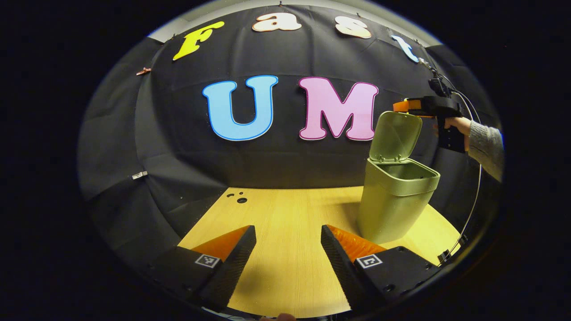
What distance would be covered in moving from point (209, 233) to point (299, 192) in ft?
1.59

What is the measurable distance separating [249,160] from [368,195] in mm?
517

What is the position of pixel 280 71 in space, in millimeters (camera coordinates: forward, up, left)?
(455, 421, 24)

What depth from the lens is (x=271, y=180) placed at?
70.0 cm

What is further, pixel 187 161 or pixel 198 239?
pixel 187 161

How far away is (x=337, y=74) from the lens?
453 mm

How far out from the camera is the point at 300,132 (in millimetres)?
572

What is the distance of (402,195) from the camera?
24.6 centimetres

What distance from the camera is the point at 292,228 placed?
1.538 feet

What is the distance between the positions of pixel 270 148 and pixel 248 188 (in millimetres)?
314

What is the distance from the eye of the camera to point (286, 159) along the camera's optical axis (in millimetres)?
636

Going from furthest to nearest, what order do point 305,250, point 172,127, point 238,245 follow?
point 172,127 > point 305,250 > point 238,245

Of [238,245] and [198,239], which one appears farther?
[198,239]

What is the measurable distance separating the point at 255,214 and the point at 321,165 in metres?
0.39

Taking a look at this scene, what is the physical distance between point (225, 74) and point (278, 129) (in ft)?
1.22

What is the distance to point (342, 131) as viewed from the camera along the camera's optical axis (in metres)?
0.57

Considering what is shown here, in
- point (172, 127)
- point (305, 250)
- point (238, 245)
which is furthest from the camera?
point (172, 127)

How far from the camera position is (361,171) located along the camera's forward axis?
658 millimetres

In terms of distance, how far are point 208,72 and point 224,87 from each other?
0.14 meters

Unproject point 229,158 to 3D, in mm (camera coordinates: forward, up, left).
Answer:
(633, 30, 264)

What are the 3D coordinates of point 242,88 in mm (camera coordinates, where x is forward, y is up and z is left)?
(483, 348, 179)

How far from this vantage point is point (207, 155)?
24.39 inches
